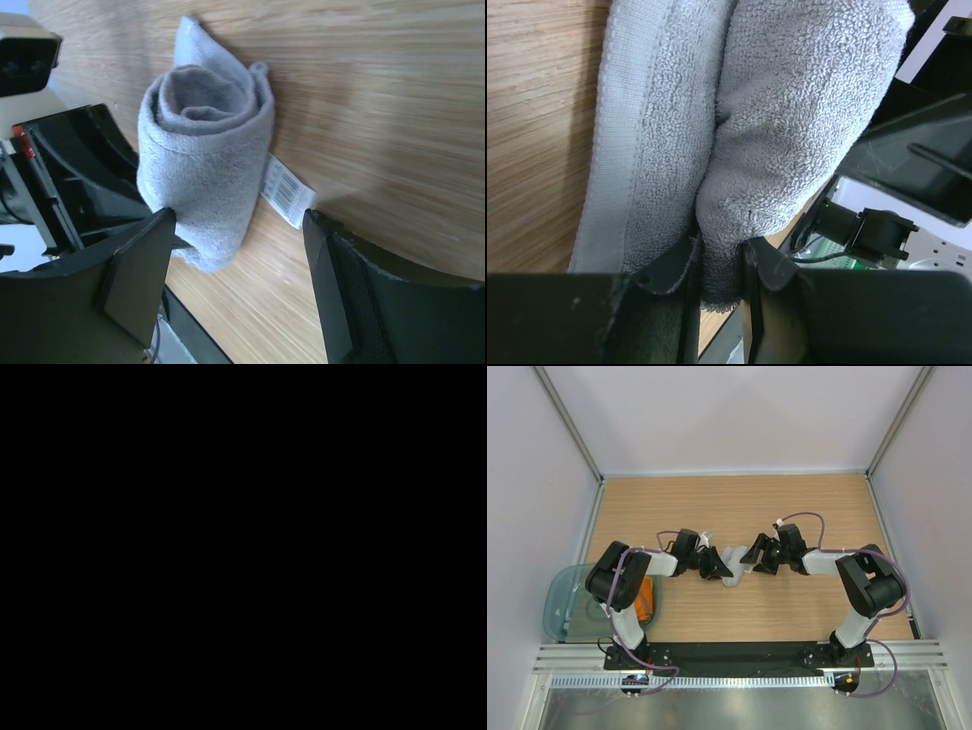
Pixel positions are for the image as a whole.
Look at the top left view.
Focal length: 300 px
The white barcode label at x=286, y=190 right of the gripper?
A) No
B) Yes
B)

